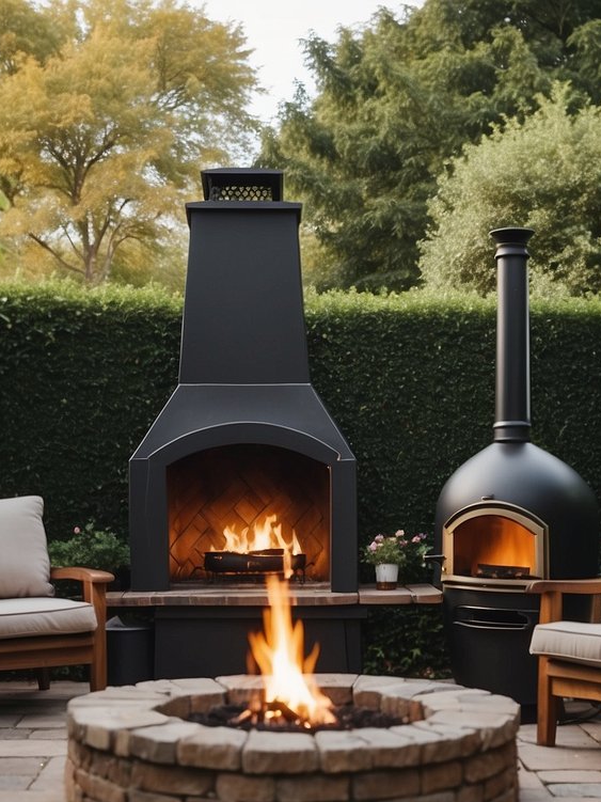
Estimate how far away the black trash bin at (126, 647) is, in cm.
504.7
